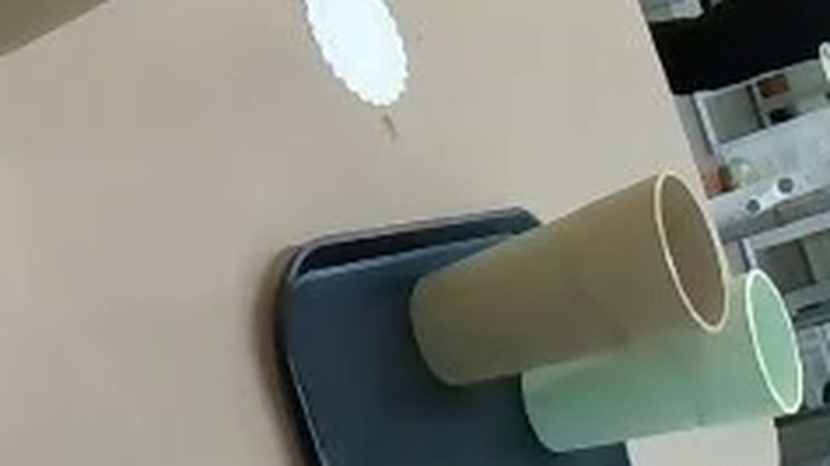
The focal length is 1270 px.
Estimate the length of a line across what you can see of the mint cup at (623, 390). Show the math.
Physical size ≈ 17.5 cm
Edge pixels: (530, 422), (793, 335)
Apparent size = √((793 - 530)² + (422 - 335)²) = 277 px
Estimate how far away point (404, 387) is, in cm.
68.2
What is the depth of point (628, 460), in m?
0.866
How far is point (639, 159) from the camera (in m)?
1.067
